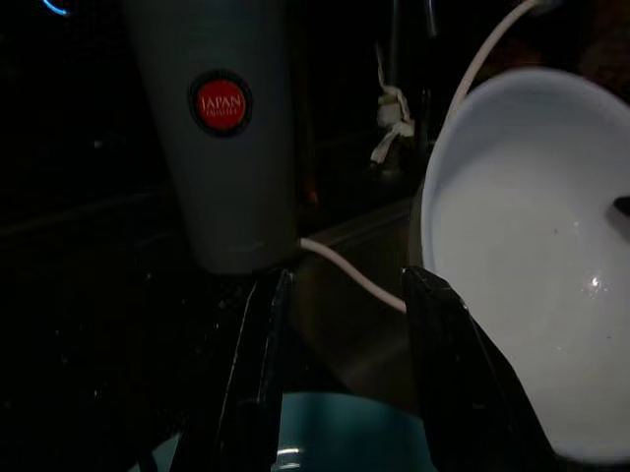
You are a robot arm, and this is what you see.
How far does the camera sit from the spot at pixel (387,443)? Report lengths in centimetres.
20.3 centimetres.
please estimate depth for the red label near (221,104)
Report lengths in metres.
0.300 metres.
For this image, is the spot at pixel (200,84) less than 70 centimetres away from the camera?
Yes.
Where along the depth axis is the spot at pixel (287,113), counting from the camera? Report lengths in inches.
13.6 inches.
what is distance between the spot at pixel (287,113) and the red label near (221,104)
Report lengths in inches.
2.5 inches.
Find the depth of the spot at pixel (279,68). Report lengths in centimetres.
31.8 centimetres.
